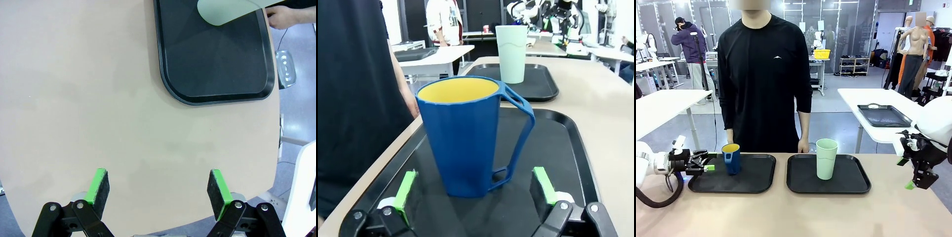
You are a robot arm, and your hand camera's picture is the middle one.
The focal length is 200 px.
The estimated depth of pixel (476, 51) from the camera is four thousand four hundred ninety-one millimetres.
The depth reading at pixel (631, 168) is two hundred sixteen millimetres.
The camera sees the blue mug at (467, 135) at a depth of one hundred sixty-three millimetres.
